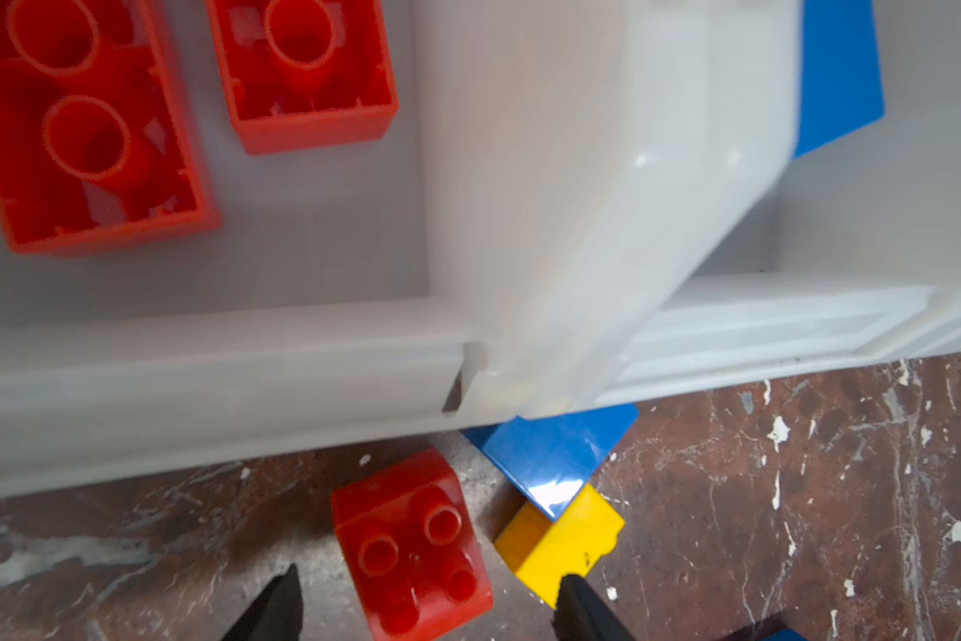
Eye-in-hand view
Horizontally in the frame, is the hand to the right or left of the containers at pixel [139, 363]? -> Right
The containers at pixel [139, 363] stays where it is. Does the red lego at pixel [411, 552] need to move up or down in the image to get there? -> Up
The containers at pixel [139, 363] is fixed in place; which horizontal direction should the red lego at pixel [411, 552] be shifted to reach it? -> Left
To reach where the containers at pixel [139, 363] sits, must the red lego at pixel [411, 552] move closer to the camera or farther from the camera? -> Closer
